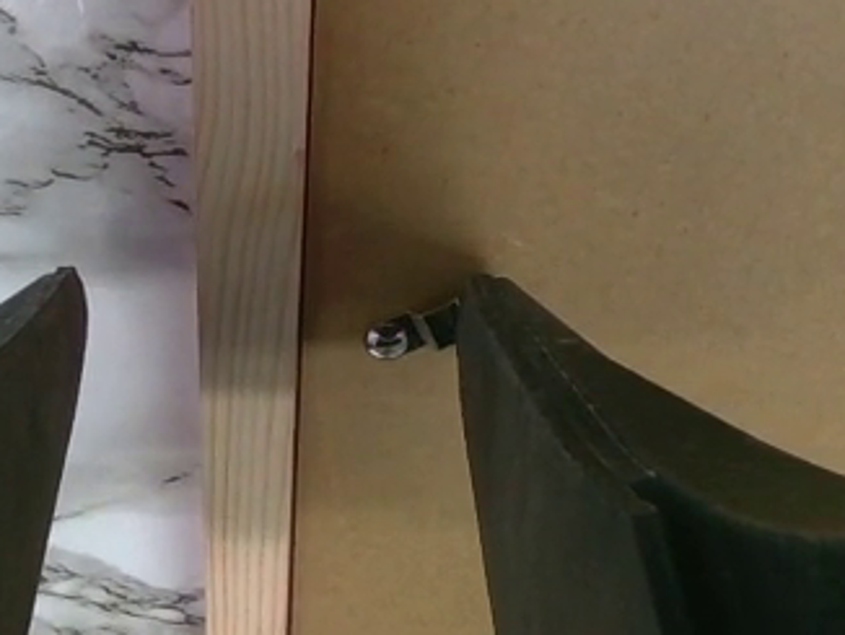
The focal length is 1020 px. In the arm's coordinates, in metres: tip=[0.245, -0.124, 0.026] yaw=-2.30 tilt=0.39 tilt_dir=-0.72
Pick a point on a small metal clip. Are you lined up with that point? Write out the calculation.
Small metal clip: pixel (431, 330)
Spot straight below the gripper: (277, 297)
Offset right in the picture ≈ 0.024 m
Offset up in the picture ≈ -0.010 m
Picture right, in the arm's axes = (cos(yaw), sin(yaw)) = (cos(-2.30), sin(-2.30)) = (-0.666, -0.746)
Picture up, in the arm's axes = (-sin(yaw), cos(yaw)) = (0.746, -0.666)
Move = offset right × picture right + offset up × picture up = 0.024 × (-0.666, -0.746) + (-0.010) × (0.746, -0.666) = (-0.023, -0.011) m
New position = tip + move = (0.245, -0.124) + (-0.023, -0.011) = (0.222, -0.135) m
Distance to move = √((-0.023)² + (-0.011)²) = 0.025 m
Lined up (within 0.02 m)? 0.025 ≥ 0.02, so no
